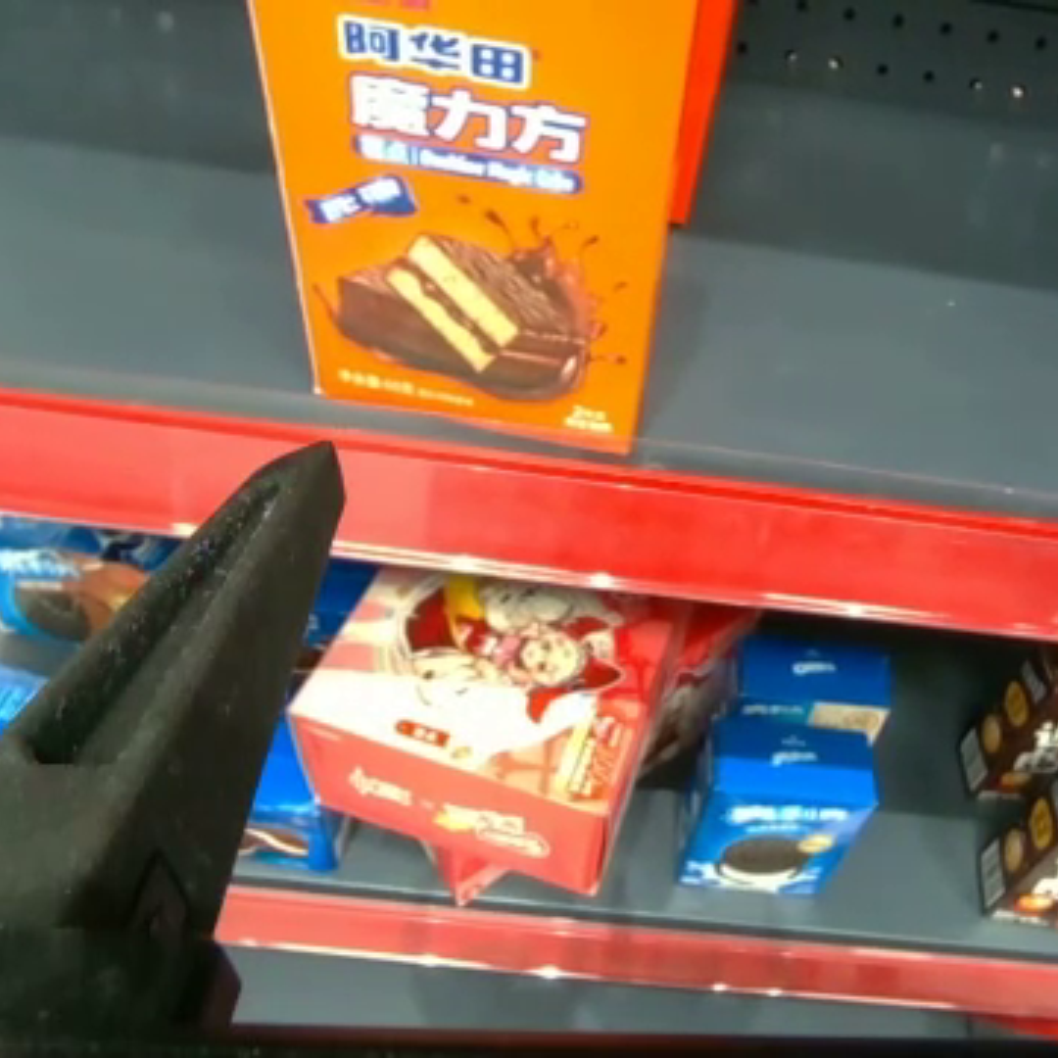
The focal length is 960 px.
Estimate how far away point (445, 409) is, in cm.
29.4
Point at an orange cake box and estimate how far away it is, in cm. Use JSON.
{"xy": [477, 116], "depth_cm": 22.5}
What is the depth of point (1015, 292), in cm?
38.5
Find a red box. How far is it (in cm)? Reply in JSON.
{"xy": [477, 695], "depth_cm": 44.1}
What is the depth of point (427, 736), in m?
0.43
